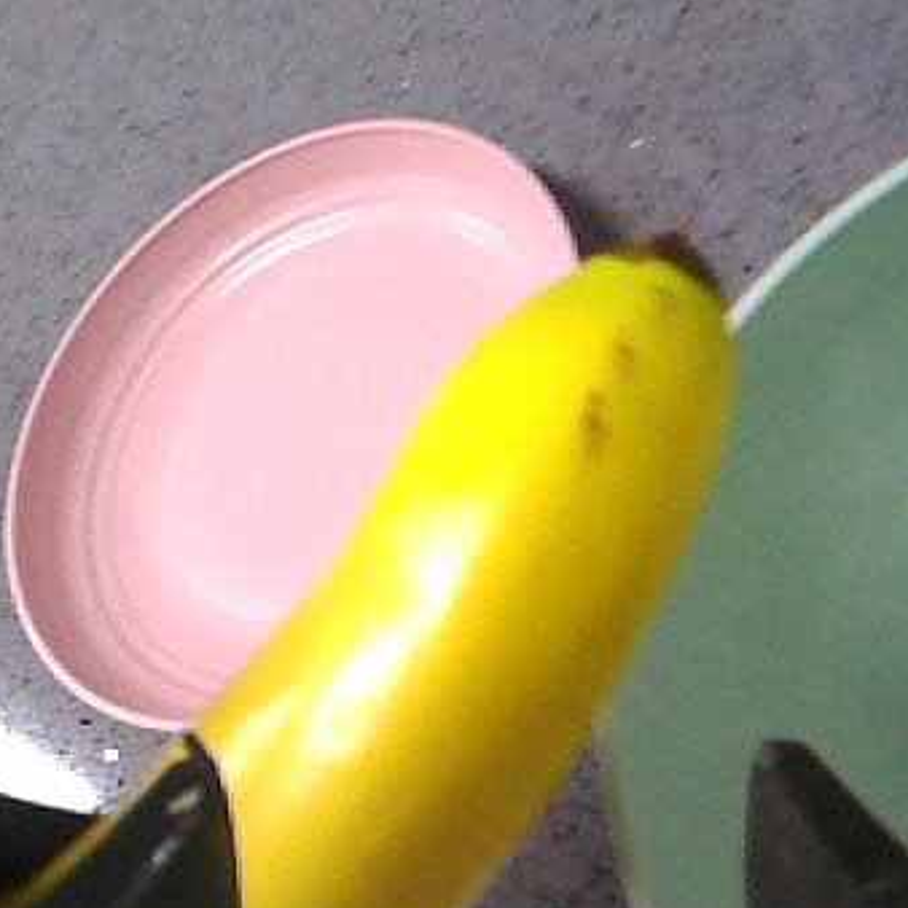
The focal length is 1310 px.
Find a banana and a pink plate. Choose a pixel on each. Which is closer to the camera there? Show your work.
Banana: at (393, 742), depth: about 16.0 cm
Pink plate: at (232, 390), depth: about 42.6 cm
Depths: 16.0 < 42.6
Closer: banana
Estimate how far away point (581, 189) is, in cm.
39.8
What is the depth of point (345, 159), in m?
0.424
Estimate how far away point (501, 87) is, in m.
0.438
